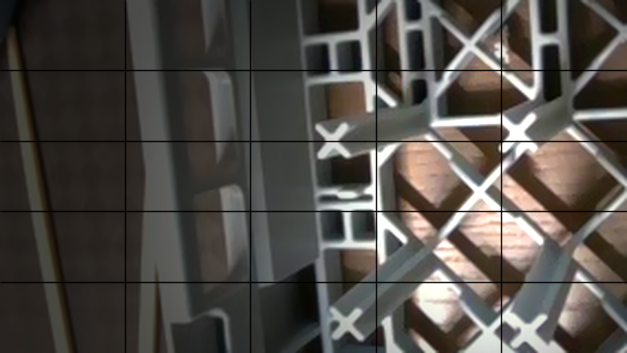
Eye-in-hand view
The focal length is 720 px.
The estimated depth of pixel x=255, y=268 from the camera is 0.260 m.
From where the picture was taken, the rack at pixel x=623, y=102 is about 0.242 m away.
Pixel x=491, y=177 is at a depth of 0.266 m.
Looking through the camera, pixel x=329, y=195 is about 0.291 m away.
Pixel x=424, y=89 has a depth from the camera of 0.273 m.
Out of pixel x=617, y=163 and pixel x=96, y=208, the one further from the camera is pixel x=96, y=208.
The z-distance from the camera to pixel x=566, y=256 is 0.259 m.
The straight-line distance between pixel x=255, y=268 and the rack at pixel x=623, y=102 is 0.144 m.
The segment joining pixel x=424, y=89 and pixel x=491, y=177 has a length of 0.042 m.
